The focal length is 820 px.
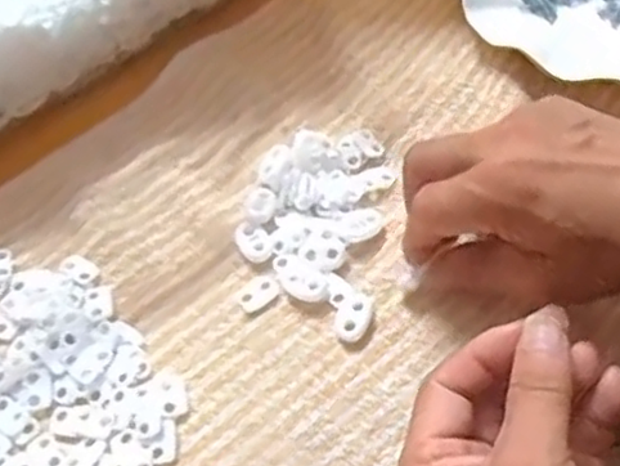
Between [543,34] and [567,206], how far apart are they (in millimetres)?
161

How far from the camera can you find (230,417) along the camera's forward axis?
370 mm

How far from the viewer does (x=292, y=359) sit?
379mm

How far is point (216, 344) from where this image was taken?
0.386 meters

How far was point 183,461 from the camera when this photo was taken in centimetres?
36.3

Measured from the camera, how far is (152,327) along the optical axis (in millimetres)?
392

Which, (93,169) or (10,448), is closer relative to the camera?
(10,448)

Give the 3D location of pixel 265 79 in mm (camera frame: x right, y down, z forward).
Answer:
(-24, -83, 444)

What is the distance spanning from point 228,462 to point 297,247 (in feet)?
0.335

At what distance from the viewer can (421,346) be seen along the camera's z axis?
372 mm

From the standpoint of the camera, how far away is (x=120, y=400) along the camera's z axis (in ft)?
1.232

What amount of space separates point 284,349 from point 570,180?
6.01 inches

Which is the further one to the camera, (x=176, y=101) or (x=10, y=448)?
(x=176, y=101)

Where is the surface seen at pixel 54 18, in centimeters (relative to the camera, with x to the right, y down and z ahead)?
(-12.3, -10.4, 40.7)

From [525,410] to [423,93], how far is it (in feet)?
0.681

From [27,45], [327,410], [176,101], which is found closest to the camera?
[327,410]

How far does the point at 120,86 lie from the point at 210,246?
0.161 m

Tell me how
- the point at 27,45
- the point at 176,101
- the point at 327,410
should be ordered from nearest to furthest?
the point at 327,410 → the point at 27,45 → the point at 176,101

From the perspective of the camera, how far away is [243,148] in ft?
1.418

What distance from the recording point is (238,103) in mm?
443

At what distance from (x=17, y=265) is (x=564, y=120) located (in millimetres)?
270

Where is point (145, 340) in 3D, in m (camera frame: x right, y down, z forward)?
(-0.075, 0.049, 0.389)

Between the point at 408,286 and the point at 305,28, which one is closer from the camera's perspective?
the point at 408,286
